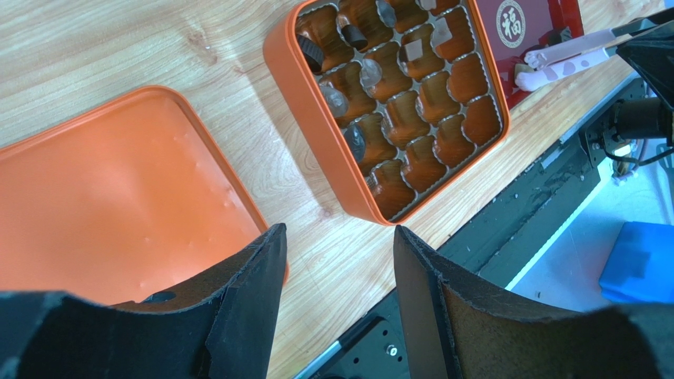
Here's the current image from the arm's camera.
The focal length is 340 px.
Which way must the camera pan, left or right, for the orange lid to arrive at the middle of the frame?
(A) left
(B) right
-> A
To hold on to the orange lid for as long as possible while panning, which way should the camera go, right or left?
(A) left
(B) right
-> A
